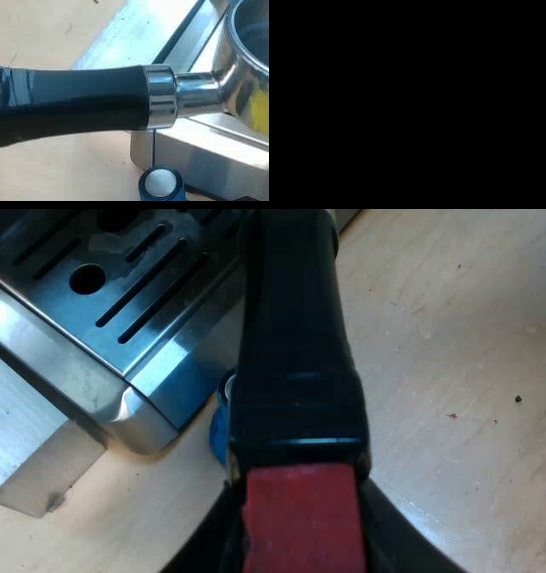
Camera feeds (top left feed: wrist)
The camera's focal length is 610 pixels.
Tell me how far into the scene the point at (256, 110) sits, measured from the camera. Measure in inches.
About 9.2 inches.

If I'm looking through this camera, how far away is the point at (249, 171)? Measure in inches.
About 14.1 inches.

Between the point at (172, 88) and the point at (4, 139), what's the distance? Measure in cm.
About 6.6 centimetres.

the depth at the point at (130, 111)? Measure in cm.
About 23.6 centimetres.

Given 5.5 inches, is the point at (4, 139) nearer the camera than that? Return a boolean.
False

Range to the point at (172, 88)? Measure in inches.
About 9.4 inches.

